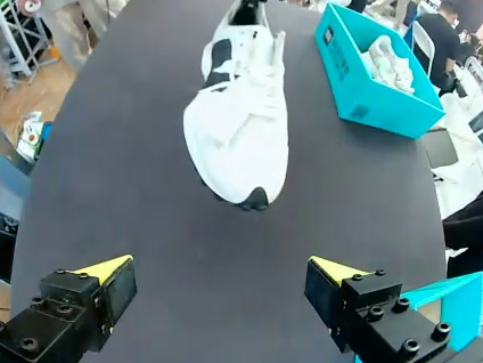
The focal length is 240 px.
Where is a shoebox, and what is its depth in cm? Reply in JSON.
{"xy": [366, 101], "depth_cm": 44.2}
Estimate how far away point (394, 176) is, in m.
0.47
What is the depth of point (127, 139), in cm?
42.5
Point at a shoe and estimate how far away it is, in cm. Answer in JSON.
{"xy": [234, 120], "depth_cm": 21.5}
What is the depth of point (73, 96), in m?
0.46
